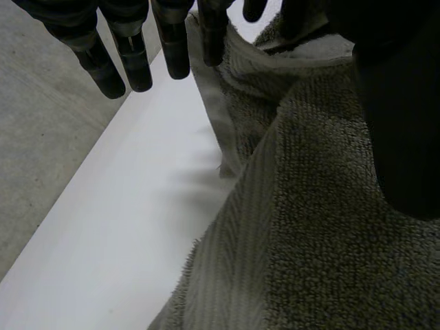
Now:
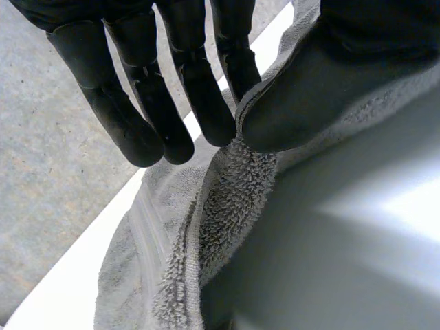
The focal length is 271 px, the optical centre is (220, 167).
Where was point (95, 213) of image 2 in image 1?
[19, 245]
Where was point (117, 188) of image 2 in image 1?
[46, 205]
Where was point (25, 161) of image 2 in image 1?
out of view
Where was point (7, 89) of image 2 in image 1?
out of view
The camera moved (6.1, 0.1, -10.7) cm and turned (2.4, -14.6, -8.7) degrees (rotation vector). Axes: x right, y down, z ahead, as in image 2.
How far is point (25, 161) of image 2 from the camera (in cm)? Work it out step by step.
In image 1: out of view, so can't triangulate
Depth ≈ 58.9 cm
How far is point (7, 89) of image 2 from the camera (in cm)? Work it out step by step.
In image 1: out of view, so can't triangulate
Depth ≈ 56.8 cm
